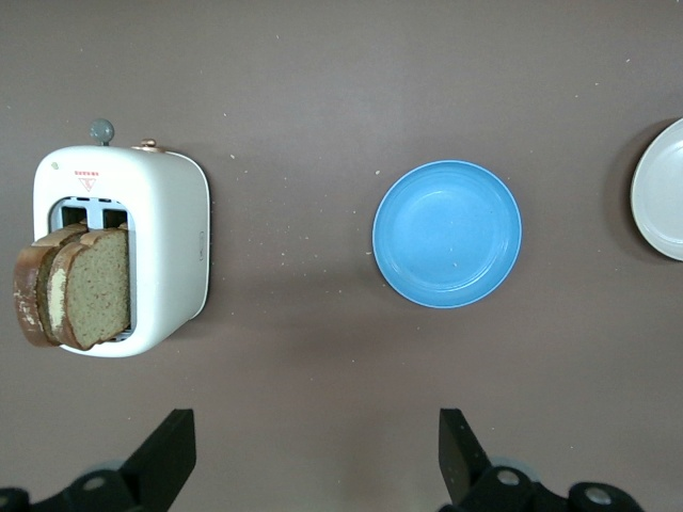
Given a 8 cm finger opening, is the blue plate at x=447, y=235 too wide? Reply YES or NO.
YES
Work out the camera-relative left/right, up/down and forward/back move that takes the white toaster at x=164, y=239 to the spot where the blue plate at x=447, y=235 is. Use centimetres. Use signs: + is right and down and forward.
(+33.0, -1.3, +13.2)
